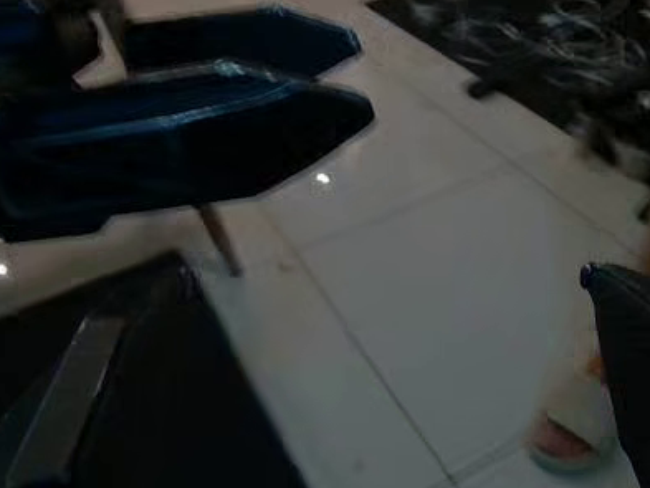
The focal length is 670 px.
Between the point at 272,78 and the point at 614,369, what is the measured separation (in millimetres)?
74

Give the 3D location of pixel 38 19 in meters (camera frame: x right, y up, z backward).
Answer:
(-0.061, 0.048, -0.140)

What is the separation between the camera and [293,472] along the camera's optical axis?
0.932 m

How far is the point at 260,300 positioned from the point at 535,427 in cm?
49.8

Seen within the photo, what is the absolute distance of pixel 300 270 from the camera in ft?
4.039

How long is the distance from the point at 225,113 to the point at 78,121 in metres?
0.027

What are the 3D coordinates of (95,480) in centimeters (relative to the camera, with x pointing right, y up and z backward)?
(-2.4, -2.5, -7.2)

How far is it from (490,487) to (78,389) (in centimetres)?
91.2

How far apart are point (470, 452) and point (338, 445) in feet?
0.603

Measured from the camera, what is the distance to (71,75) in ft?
0.515

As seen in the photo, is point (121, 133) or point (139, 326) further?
point (121, 133)

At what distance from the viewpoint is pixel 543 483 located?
899mm

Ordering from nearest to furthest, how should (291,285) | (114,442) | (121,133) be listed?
(114,442) → (121,133) → (291,285)

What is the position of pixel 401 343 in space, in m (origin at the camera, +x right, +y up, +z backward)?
(0.124, -0.158, -1.087)

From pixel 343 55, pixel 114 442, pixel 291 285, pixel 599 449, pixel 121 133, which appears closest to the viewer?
pixel 114 442

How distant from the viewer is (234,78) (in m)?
0.120

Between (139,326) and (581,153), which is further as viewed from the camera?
(581,153)

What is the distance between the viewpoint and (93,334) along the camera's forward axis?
3.43 inches

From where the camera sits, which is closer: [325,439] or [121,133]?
[121,133]

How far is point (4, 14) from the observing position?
0.137 m

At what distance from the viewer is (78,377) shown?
0.080 meters

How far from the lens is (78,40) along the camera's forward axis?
0.162m
